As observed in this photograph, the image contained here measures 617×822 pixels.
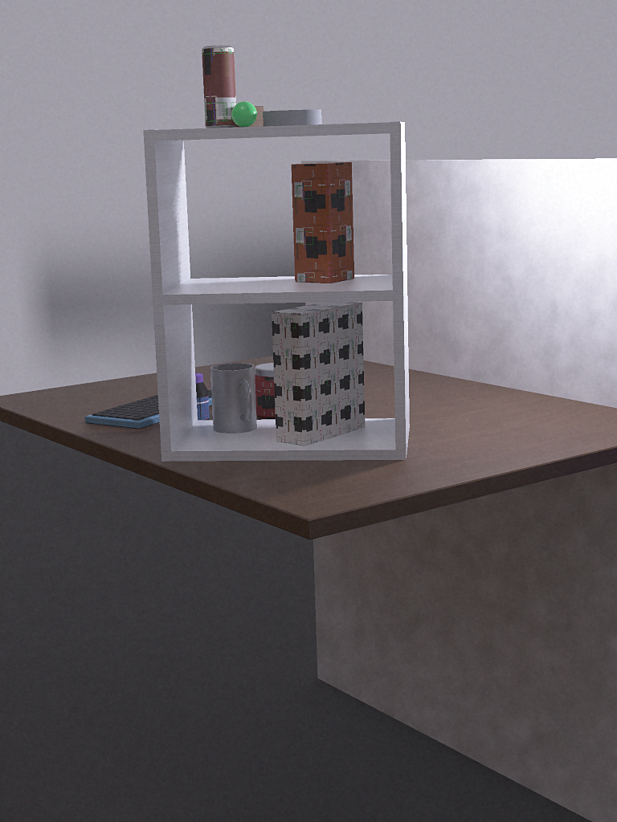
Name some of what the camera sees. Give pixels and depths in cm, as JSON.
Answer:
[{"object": "box", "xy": [318, 372], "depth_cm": 216.0}, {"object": "can", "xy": [218, 85], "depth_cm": 216.2}]

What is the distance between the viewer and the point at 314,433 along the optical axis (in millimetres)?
2169

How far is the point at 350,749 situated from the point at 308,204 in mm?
1404

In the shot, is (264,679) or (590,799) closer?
(590,799)

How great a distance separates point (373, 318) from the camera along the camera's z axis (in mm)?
3001

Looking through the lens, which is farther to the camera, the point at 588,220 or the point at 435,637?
the point at 435,637

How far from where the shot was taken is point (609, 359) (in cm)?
244.6

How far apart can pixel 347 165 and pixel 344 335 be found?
282mm

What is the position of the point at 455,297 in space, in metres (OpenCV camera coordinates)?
(0.310, -0.240, 2.767)

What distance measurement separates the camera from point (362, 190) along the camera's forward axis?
9.732 feet

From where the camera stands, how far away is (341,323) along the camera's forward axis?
7.201 feet

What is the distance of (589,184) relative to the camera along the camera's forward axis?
242.4cm

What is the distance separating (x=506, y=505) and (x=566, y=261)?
0.542 m

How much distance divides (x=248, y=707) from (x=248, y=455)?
4.252ft

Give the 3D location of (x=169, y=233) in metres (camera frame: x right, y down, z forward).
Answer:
(-0.228, -0.290, 2.147)

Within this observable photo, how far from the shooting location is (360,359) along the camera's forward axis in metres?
2.246

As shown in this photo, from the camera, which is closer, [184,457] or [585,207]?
[184,457]

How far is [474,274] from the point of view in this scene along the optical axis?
270.9 cm
